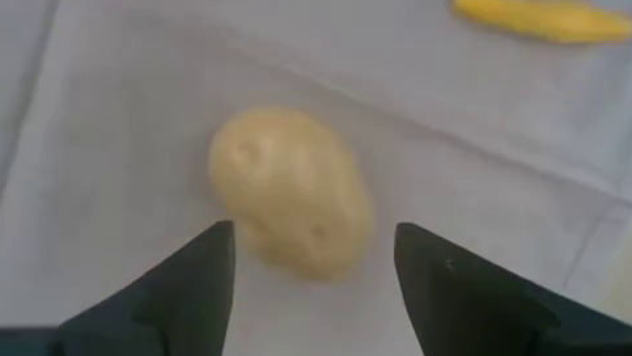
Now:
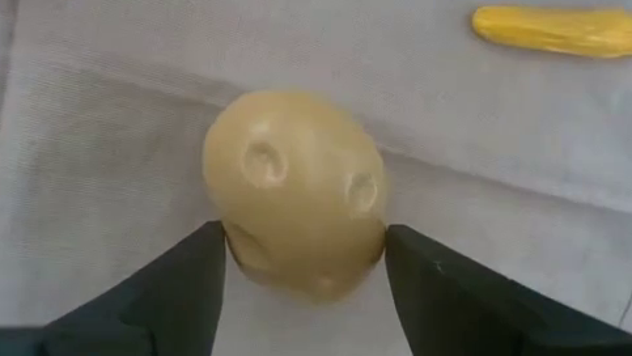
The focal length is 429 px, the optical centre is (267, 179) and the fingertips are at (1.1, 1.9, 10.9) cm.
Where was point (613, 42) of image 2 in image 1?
[573, 28]
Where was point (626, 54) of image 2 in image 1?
[584, 40]
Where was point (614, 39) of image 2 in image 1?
[574, 26]
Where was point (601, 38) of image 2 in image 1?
[563, 23]
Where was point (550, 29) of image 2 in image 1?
[520, 12]
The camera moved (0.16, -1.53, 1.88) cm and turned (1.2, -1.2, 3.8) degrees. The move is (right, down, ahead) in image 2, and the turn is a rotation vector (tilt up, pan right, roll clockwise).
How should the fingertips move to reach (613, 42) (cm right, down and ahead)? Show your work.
Match in image 1: (573, 28)
Lens distortion: small
Corrected for the turn = (573, 28) rotated by (-1.2, 1.2, -3.8) degrees = (574, 16)
Shift in x = 574 - 613 = -39 px
Pixels from centre = 574 - 267 = 307 px
Depth = (focal length * move right - pixels from centre * move ahead) / shift = (429 * 0.16 - 307 * 1.88) / (-39) = (68.64 - 577.16) / (-39) = -508.52 / (-39) = 13.0 cm
Right of the camera = (x - centre x) * depth / focal length = (613 - 267) * 13.0 / 429 = 10.5 cm
Down from the camera = (y - centre y) * depth / focal length = (42 - 179) * 13.0 / 429 = -4.2 cm
From the fingertips = (right, down, depth) - fingertips = (10.5, -4.2, 13.0) - (1.1, 1.9, 10.9) = (9.4, -6.1, 2.1) cm
Is that point where the fingertips would close? no
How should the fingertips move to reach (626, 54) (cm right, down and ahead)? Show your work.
Match in image 1: (584, 40)
Lens distortion: small
Corrected for the turn = (584, 40) rotated by (-1.2, 1.2, -3.8) degrees = (586, 27)
Shift in x = 586 - 626 = -40 px
Pixels from centre = 586 - 267 = 319 px
Depth = (focal length * move right - pixels from centre * move ahead) / shift = (429 * 0.16 - 319 * 1.88) / (-40) = (68.64 - 599.72) / (-40) = -531.08 / (-40) = 13.3 cm
Right of the camera ≈ 11.3 cm
Down from the camera ≈ -3.9 cm
From the fingertips = (right, down, depth) - fingertips = (11.3, -3.9, 13.3) - (1.1, 1.9, 10.9) = (10.2, -5.8, 2.4) cm
Is that point where the fingertips would close? no
